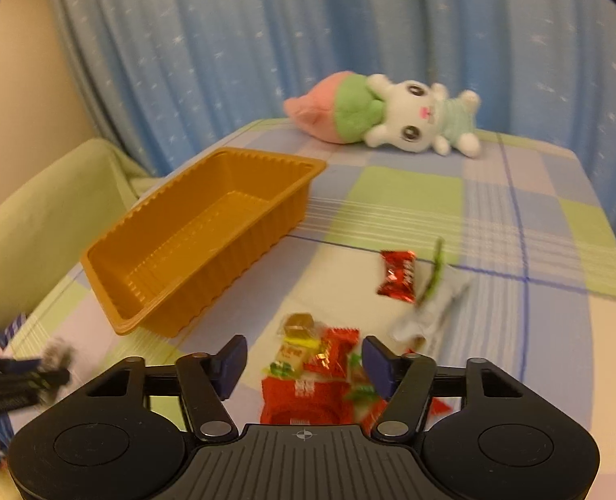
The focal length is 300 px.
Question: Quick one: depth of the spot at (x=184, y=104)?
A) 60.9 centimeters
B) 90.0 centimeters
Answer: B) 90.0 centimeters

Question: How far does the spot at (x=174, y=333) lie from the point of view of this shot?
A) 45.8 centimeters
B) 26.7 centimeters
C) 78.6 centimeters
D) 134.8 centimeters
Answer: B) 26.7 centimeters

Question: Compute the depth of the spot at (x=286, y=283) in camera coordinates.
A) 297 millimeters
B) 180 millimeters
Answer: A) 297 millimeters

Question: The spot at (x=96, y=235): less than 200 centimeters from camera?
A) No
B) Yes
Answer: B) Yes

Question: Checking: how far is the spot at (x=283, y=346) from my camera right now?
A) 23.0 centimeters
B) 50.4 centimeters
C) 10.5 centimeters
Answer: A) 23.0 centimeters

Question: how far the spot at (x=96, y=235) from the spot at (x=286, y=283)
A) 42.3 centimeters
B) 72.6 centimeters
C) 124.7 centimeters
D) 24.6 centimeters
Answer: C) 124.7 centimeters

